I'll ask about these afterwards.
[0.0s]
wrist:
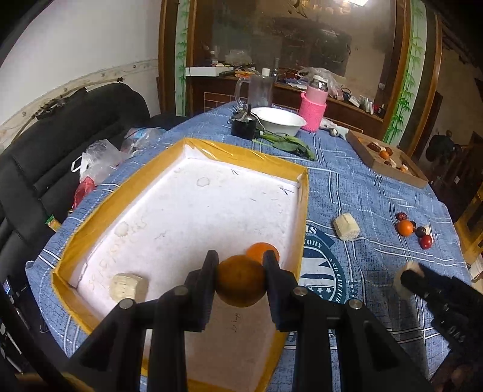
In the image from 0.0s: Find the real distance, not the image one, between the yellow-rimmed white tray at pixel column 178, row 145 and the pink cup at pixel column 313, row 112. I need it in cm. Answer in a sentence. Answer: They're about 40.9 cm apart.
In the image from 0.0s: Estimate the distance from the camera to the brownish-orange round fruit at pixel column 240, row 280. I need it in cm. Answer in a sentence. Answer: Its depth is about 9.2 cm.
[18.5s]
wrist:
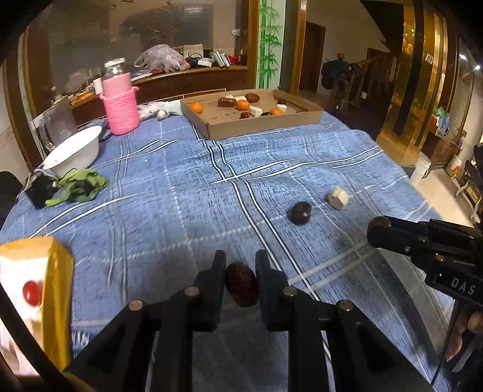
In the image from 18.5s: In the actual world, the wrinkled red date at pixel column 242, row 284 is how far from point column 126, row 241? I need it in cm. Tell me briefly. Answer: Roughly 13.3 cm.
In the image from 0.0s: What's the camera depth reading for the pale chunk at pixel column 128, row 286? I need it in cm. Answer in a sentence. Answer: It's roughly 13.2 cm from the lens.
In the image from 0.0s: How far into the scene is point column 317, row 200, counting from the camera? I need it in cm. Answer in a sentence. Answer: It's about 28.6 cm away.
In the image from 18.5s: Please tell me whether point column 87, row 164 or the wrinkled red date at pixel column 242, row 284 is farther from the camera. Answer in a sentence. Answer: I think point column 87, row 164.
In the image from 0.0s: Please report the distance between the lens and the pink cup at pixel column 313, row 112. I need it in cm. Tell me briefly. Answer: 47.1 cm.
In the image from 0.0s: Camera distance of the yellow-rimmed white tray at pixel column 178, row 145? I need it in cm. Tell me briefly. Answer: Estimated at 30.3 cm.
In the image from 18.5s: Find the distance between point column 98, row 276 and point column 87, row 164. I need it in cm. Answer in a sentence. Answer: My estimate is 23.4 cm.
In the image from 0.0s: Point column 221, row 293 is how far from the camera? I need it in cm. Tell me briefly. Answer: 9.7 cm or so.
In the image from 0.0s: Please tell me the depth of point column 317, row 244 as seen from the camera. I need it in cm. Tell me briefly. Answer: 22.4 cm, roughly.
